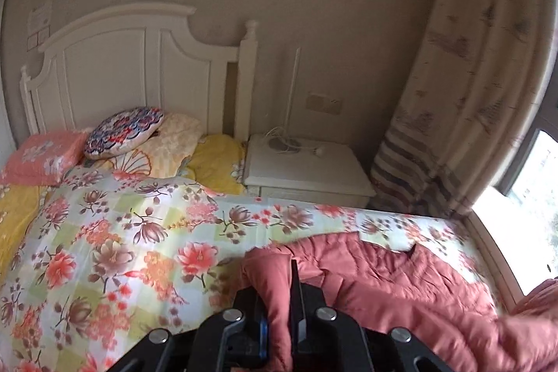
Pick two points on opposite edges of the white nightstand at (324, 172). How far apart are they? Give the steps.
Actual size ~ 53.0 cm
Opposite edges: (245, 163), (367, 178)
Size in the image = sqrt((367 - 245)**2 + (178 - 163)**2) = 123 px
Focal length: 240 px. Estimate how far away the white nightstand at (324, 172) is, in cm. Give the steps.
Distance from the camera = focal length * actual size / size in the image = 240 * 53.0 / 123 = 103.4 cm
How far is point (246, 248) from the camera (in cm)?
45.8
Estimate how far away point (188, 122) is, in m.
0.982
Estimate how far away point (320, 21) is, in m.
0.793
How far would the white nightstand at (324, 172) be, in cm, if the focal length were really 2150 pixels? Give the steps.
Distance from the camera = focal length * actual size / size in the image = 2150 * 53.0 / 123 = 926.4 cm
